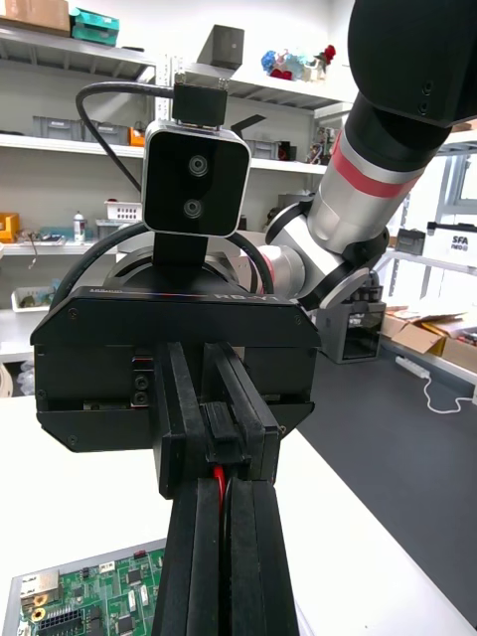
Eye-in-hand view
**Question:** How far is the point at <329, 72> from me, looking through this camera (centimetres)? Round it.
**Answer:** about 276 centimetres

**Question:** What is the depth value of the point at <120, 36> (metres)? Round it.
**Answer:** about 2.28 metres

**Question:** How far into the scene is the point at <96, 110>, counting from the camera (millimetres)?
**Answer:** about 2370 millimetres

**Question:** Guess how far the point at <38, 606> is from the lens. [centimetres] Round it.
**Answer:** about 29 centimetres

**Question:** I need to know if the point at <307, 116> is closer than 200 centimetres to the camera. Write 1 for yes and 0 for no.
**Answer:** 0

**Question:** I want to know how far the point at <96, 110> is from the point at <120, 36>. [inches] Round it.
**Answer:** about 17 inches

